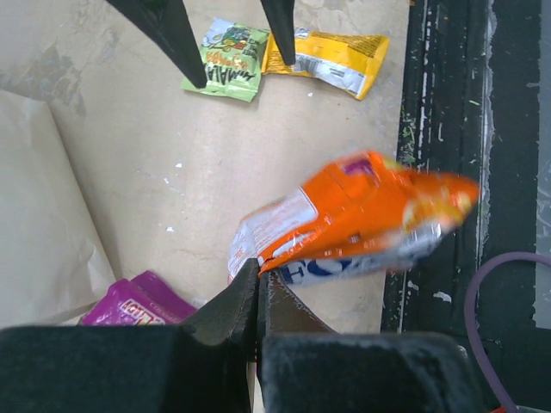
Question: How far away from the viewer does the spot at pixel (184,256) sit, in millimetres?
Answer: ~351 millimeters

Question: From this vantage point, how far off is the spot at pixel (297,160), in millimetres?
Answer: ~357 millimeters

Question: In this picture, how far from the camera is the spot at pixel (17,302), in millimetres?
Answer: ~261 millimeters

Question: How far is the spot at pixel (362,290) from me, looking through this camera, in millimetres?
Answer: ~324 millimeters

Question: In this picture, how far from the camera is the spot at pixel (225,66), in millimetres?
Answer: ~377 millimeters

